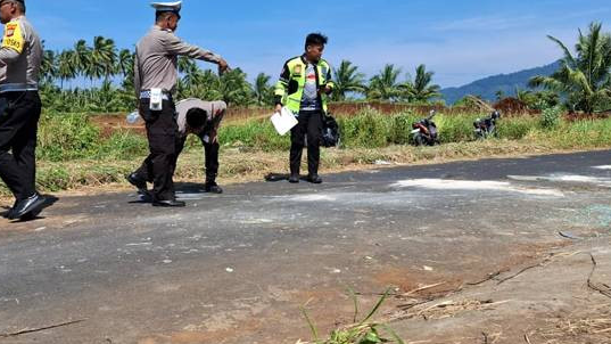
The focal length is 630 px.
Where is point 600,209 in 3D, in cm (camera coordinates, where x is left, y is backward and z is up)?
(-282, -602, -35)

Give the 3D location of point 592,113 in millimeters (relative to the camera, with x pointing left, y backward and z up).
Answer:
(-14762, -32353, 3018)

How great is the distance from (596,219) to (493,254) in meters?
1.81

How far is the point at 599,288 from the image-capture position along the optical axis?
2.99 metres

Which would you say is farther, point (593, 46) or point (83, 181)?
point (593, 46)

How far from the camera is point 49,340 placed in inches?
105

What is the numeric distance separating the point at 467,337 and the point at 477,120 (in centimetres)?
1605

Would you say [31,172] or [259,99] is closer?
[31,172]

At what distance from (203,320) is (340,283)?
92 centimetres

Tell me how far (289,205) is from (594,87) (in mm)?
34778

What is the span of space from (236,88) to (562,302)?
52578 millimetres

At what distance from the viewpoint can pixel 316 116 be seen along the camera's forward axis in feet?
26.4

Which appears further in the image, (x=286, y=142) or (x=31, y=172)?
(x=286, y=142)

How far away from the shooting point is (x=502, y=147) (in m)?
13.5

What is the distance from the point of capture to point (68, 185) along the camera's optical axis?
713 centimetres

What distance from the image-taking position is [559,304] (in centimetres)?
275

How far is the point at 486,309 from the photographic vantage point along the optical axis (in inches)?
108

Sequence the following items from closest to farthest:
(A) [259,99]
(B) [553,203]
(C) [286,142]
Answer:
(B) [553,203] < (C) [286,142] < (A) [259,99]

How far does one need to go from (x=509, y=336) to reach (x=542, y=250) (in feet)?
7.29

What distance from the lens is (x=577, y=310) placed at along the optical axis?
2.65 metres

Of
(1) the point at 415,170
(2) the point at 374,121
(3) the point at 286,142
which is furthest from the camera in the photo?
(2) the point at 374,121

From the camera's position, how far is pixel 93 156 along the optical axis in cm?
905

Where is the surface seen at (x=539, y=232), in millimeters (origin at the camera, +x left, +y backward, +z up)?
(-1839, -4932, -478)
